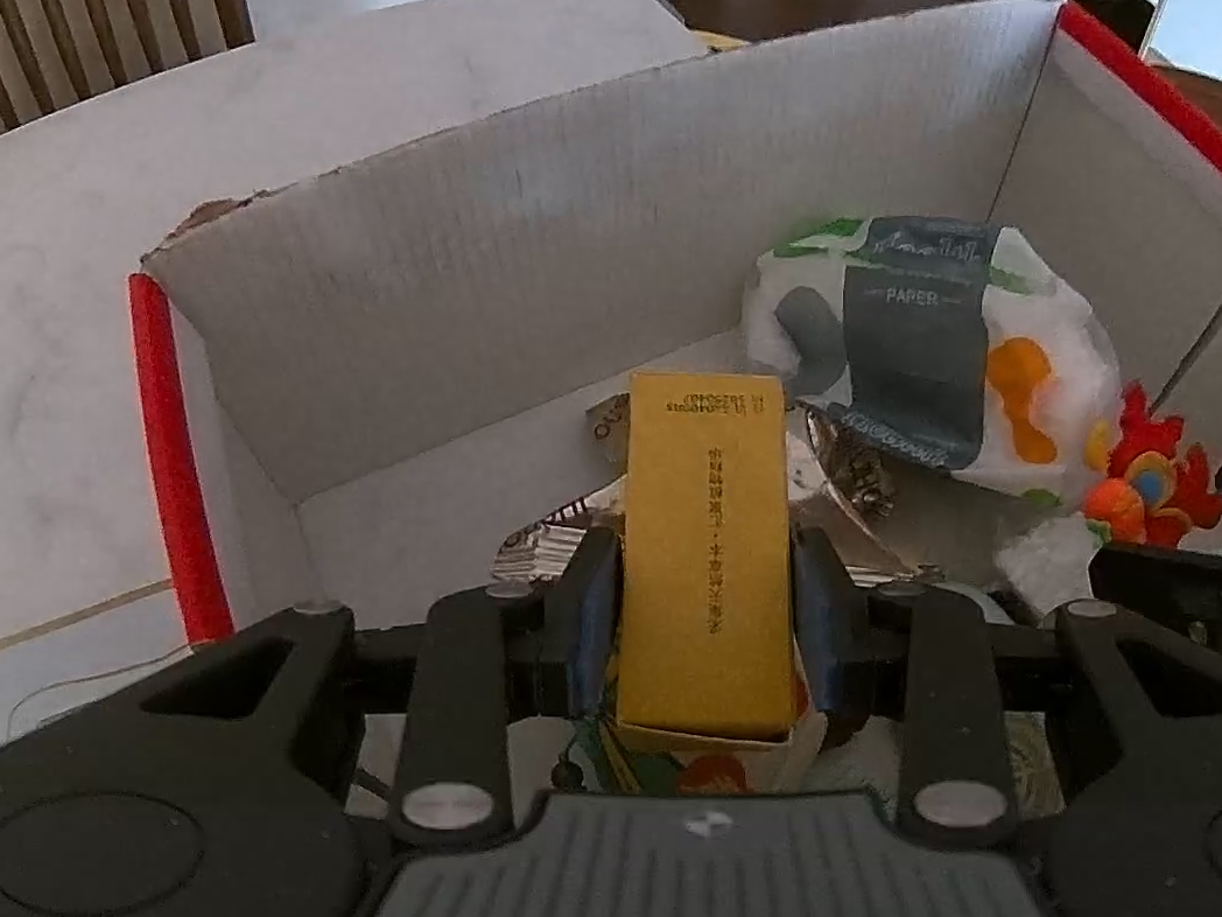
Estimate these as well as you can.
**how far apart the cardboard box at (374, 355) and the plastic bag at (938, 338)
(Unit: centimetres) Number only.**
15.1

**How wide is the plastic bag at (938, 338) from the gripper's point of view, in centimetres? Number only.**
6.8

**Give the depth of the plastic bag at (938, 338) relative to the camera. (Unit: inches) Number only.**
9.1

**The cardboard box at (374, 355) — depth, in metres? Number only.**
0.222

